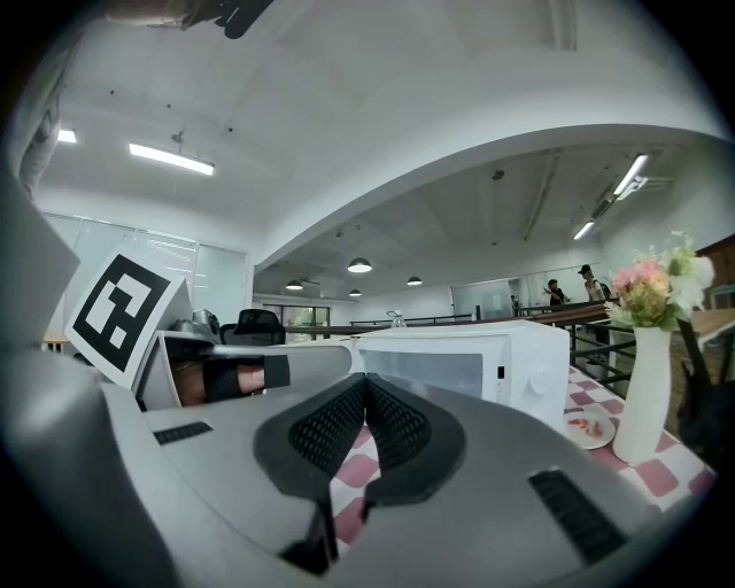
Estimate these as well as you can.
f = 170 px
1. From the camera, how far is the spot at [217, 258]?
2.46 m
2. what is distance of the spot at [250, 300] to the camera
2.84 m
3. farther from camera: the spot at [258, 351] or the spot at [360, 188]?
the spot at [360, 188]
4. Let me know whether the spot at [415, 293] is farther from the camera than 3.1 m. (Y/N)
Y
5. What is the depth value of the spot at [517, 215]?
3.10 m
